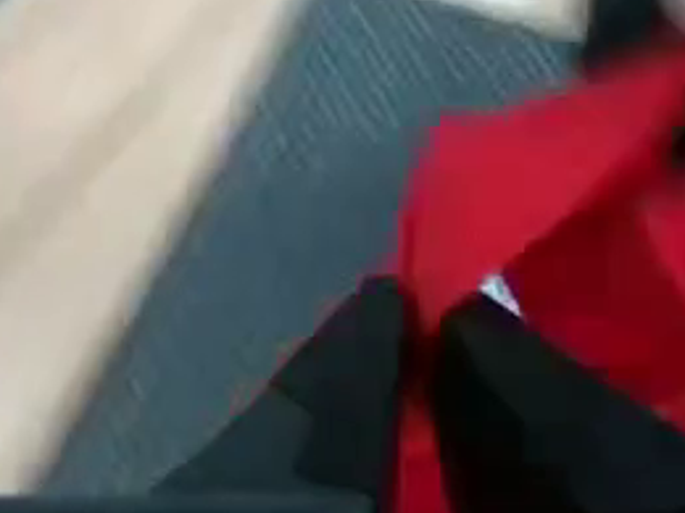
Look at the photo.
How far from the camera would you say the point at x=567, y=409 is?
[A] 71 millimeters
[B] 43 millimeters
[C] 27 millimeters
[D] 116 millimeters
A
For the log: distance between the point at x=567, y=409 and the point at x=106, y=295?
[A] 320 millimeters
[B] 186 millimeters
B
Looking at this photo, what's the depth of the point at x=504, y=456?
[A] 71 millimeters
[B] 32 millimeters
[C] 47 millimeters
A
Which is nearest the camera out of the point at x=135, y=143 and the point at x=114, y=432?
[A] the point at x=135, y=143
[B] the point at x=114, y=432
B
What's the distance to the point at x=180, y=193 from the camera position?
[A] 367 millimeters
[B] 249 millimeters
B
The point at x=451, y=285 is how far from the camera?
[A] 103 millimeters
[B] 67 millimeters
A
